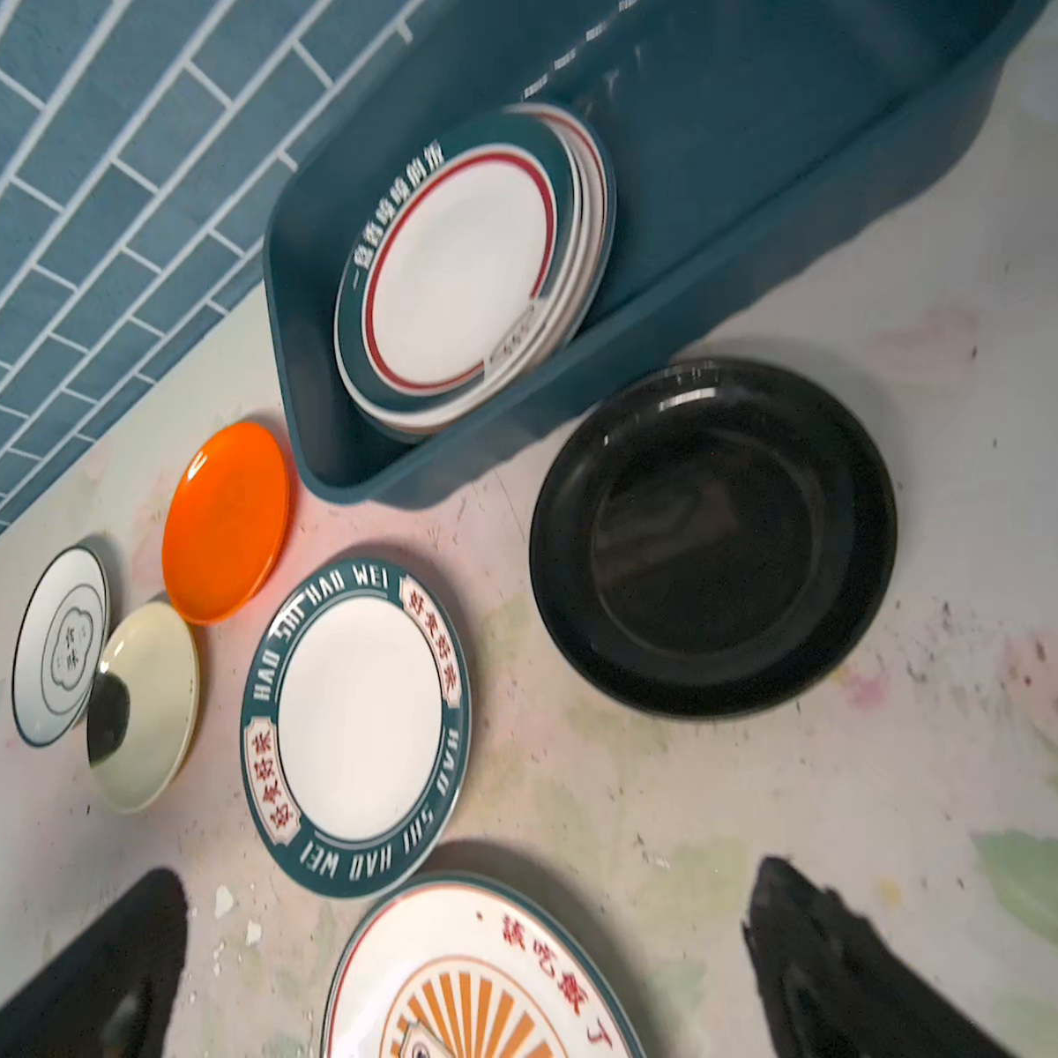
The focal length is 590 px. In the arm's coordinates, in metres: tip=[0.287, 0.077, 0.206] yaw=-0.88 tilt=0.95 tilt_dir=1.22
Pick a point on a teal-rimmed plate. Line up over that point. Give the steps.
Teal-rimmed plate: at (357, 696)
Spot straight below the gripper: (723, 807)
Error right in the image ≈ -0.205 m
Error up in the image ≈ 0.053 m
Image right, in the arm's axes = (cos(yaw), sin(yaw)) = (cos(-0.88), sin(-0.88)) = (0.637, -0.771)
Image up, in the arm's axes = (-sin(yaw), cos(yaw)) = (0.771, 0.637)
Move = error right * image right + error up * image up = -0.205 * (0.637, -0.771) + 0.053 * (0.771, 0.637) = (-0.090, 0.192) m
New position = tip + move = (0.287, 0.077) + (-0.090, 0.192) = (0.197, 0.269) m
Distance to move = sqrt((-0.090)^2 + 0.192^2) = 0.212 m
Lined up before moving (within 0.02 m)? 0.212 >= 0.02, so no
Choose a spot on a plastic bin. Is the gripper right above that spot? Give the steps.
Plastic bin: at (780, 115)
Spot straight below the gripper: (723, 807)
Error right in the image ≈ 0.068 m
Error up in the image ≈ 0.298 m
Image right, in the arm's axes = (cos(yaw), sin(yaw)) = (cos(-0.88), sin(-0.88)) = (0.637, -0.771)
Image up, in the arm's axes = (-sin(yaw), cos(yaw)) = (0.771, 0.637)
Move = error right * image right + error up * image up = 0.068 * (0.637, -0.771) + 0.298 * (0.771, 0.637) = (0.273, 0.137) m
New position = tip + move = (0.287, 0.077) + (0.273, 0.137) = (0.560, 0.214) m
Distance to move = sqrt(0.273^2 + 0.137^2) = 0.305 m
Lined up (within 0.02 m)? 0.305 >= 0.02, so no
